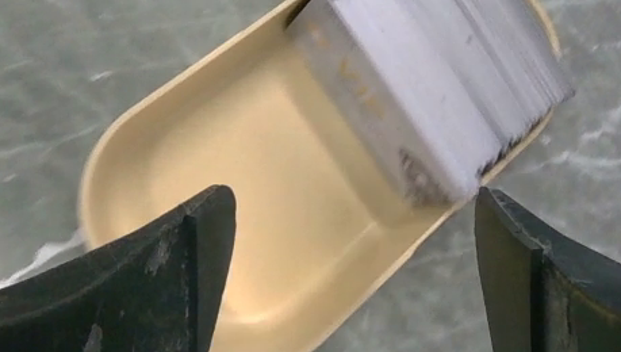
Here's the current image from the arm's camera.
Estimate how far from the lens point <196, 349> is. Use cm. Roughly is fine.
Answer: It's 13 centimeters away.
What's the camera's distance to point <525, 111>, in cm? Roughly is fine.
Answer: 21 centimeters from the camera.
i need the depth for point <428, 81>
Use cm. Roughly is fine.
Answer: About 20 centimeters.
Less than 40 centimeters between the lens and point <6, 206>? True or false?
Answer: true
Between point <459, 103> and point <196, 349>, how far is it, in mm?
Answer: I'd say 126 millimeters.
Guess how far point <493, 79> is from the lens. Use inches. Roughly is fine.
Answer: The camera is 8 inches from point <493, 79>.
